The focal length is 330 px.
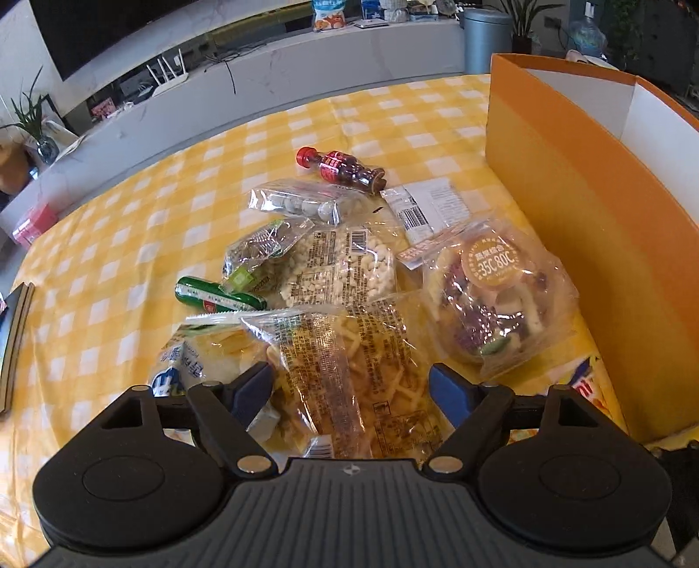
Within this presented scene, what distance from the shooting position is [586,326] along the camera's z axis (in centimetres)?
18.0

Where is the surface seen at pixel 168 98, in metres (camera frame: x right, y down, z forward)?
(-0.865, -0.919, 1.158)

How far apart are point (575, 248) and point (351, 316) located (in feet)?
0.514

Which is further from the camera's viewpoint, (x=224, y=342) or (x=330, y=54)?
(x=330, y=54)

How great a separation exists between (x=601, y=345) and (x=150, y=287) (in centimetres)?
36.5

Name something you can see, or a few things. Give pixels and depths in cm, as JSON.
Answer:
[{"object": "white-blue packet", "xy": [188, 367], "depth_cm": 15.4}, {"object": "small cola bottle", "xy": [341, 168], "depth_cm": 26.9}, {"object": "orange cardboard box", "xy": [568, 210], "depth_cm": 17.8}, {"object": "green sausage stick", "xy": [219, 297], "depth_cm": 21.0}, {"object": "puffed-rice bag", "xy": [341, 267], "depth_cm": 21.0}, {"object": "yellow checked tablecloth", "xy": [131, 227], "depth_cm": 32.7}]

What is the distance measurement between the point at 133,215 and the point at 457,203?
37.9 cm

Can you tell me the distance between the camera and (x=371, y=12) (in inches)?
47.52

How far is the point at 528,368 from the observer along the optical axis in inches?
6.84

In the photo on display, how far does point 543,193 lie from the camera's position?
0.663 feet

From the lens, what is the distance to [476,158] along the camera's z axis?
0.954 feet

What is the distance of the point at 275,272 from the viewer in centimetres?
21.3

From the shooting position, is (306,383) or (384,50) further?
(384,50)

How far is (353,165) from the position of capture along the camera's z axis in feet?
0.881

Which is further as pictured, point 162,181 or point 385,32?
point 385,32

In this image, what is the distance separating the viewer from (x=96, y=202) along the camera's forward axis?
0.402 meters

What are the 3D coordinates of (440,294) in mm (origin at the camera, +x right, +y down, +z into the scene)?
(46, 1, 164)

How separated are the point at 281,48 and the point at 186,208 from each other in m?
1.300
